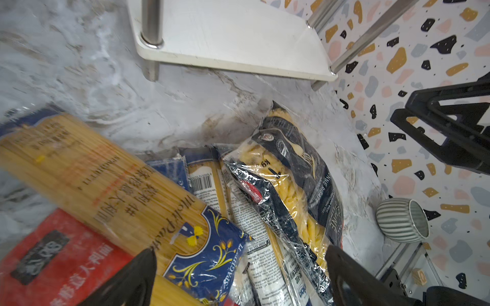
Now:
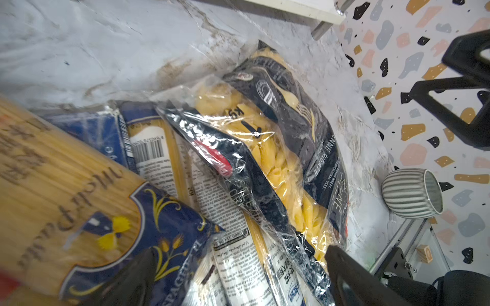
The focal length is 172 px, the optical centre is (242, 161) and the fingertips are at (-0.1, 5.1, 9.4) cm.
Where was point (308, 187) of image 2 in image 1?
[311, 211]
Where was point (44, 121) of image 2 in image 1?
[149, 166]
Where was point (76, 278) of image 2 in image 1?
[176, 261]
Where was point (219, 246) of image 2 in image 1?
[250, 252]
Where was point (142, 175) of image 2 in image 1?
[199, 200]
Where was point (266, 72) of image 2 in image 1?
[280, 132]
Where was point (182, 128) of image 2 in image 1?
[237, 174]
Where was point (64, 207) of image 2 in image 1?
[169, 219]
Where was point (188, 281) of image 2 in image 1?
[234, 271]
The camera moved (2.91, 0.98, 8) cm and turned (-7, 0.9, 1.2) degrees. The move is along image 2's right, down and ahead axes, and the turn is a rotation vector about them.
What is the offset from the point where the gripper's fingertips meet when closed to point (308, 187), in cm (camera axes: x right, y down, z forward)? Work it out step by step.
Same point in image 1: (311, 211)
Lens distortion: small
With the camera's turn undone = (311, 211) rotated by (7, -0.9, -1.2) degrees = (307, 187)
Shift in x = 307 - 308 = -1 px, too small to triangulate
Depth: about 17.0 cm
Right of the camera: about 6.5 cm
Down from the camera: about 2.4 cm
From the fingertips = (right, down, depth) - fingertips = (6.5, 2.4, 17.0) - (-0.1, 5.1, 9.4) = (6.6, -2.7, 7.6) cm
Between the fingers? no
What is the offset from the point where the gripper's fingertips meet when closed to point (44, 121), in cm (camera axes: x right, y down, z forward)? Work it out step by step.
Same point in image 1: (149, 166)
Lens distortion: small
With the camera's turn undone = (149, 166) rotated by (7, -0.9, -1.2) degrees = (145, 147)
Shift in x = 145 - 44 = 101 px
Pixels from centre = 145 - 242 = -97 px
Depth = (focal length * move right - pixels from centre * move ahead) / shift = (172 * 2.91 - (-97) * 8) / 101 = (500.52 - (-776)) / 101 = 1276.52 / 101 = 12.6 cm
Right of the camera: about -14.5 cm
Down from the camera: about -2.8 cm
From the fingertips = (right, down, depth) - fingertips = (-14.5, -2.8, 12.6) - (-0.1, 5.1, 9.4) = (-14.4, -7.9, 3.2) cm
Between the fingers? no
